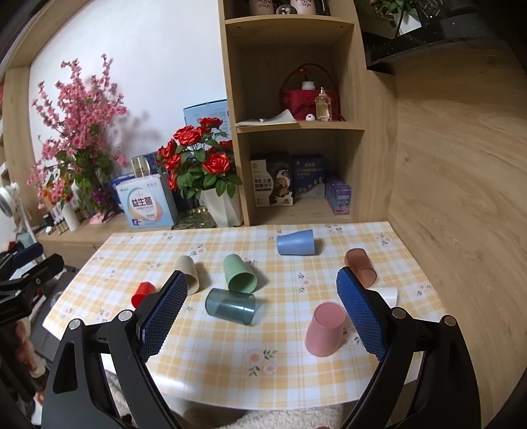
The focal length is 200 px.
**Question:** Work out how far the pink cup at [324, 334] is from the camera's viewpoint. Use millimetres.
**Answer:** Maybe 274 millimetres.

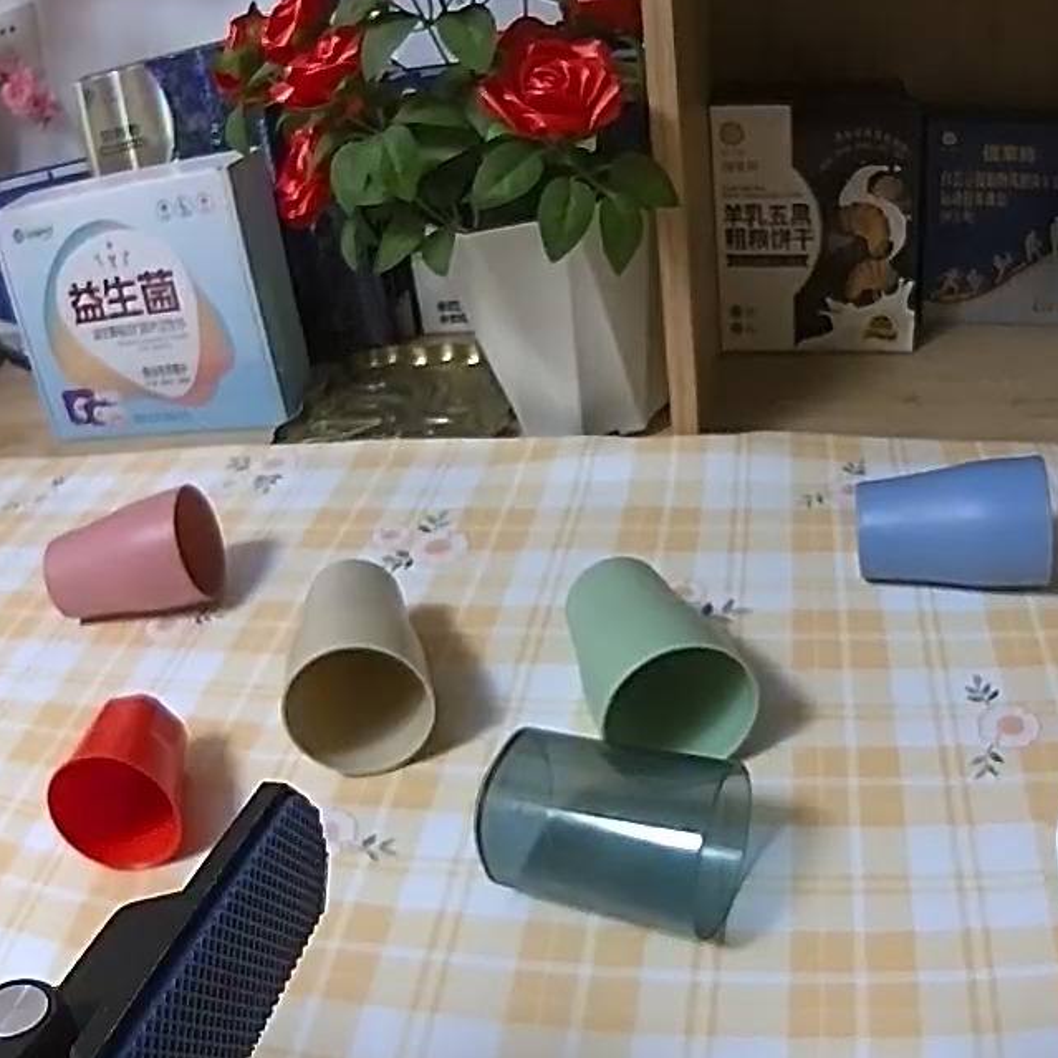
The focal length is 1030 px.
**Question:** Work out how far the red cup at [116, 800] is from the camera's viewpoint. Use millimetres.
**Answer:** Maybe 421 millimetres.

